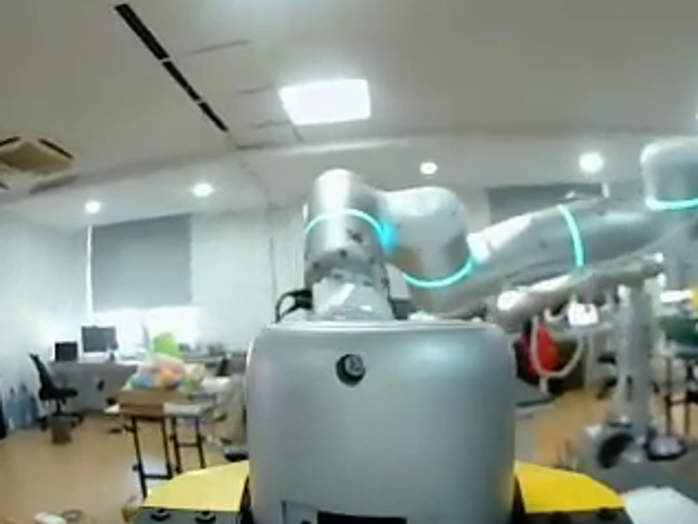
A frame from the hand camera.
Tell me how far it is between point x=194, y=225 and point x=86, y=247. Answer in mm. 1707
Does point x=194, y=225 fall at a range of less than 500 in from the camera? yes
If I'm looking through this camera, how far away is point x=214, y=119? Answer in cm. 335.8
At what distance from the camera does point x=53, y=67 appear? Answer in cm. 219.4
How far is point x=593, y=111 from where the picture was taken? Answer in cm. 346.3
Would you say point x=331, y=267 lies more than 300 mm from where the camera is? yes
